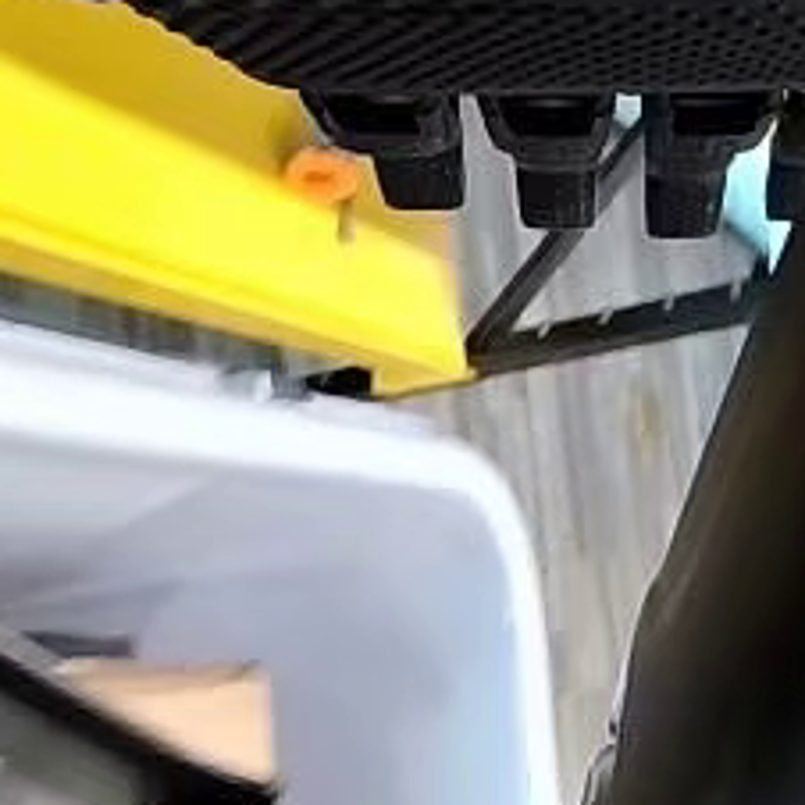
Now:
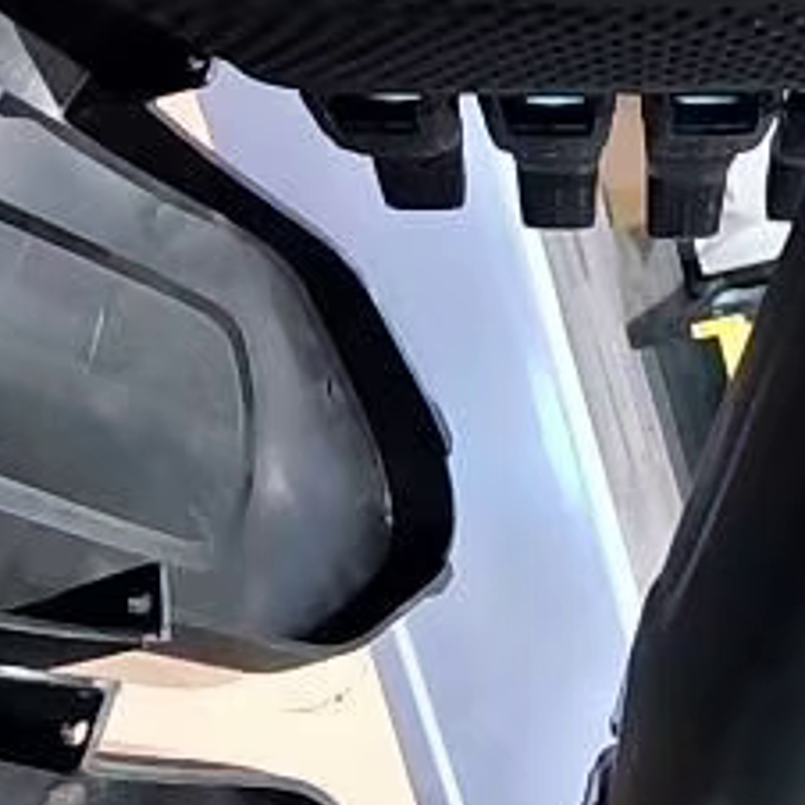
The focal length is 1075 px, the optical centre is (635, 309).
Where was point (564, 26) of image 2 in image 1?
on the gripper
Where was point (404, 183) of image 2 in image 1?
on the gripper
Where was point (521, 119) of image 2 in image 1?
on the gripper
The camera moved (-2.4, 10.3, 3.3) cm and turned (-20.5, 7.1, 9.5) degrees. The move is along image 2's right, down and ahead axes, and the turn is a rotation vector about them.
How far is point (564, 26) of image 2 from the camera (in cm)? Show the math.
Same point in image 1: it moves with the camera, so can't triangulate
Depth by eye ≈ 8.3 cm
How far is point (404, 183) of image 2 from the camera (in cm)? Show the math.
Same point in image 1: it moves with the camera, so can't triangulate
Depth by eye ≈ 15.9 cm
